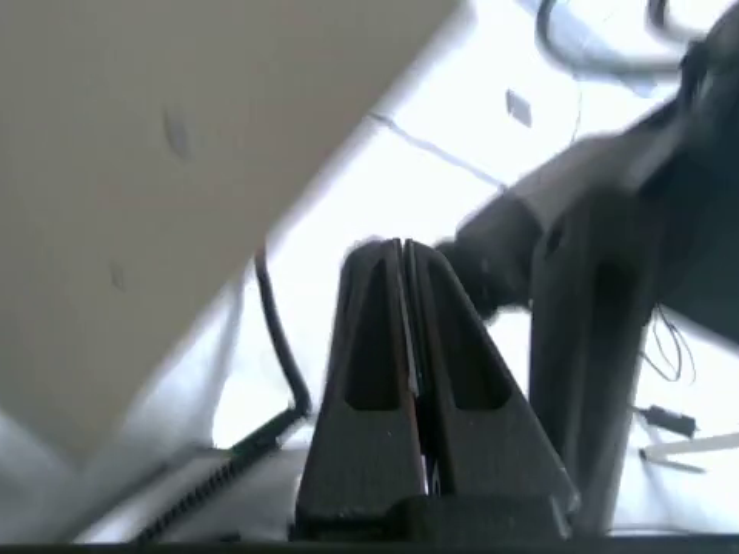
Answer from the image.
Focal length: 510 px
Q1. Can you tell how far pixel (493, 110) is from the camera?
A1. 1.42 m

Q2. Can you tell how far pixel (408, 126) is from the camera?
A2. 1.21 m

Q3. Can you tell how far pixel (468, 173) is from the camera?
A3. 1.26 m

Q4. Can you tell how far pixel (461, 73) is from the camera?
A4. 1.41 m

